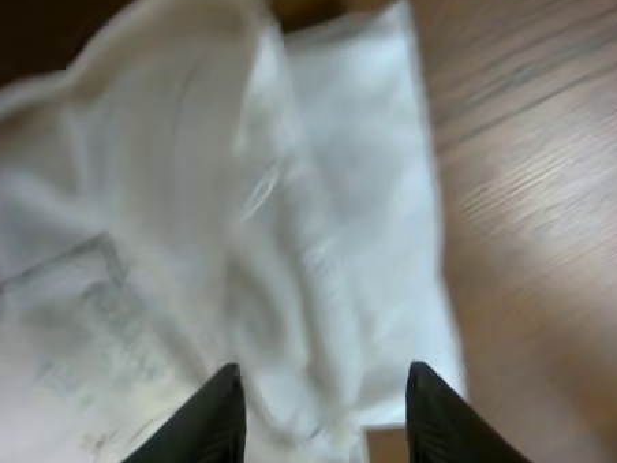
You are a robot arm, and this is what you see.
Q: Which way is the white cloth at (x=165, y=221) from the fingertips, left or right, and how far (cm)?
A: Around 5.5 centimetres left.
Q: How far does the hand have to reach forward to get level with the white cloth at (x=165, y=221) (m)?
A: 0.066 metres from the fingertips.
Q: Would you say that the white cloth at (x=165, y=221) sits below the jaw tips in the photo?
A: No.
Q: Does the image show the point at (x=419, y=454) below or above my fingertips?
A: The point at (x=419, y=454) appears below the fingertips in the image.
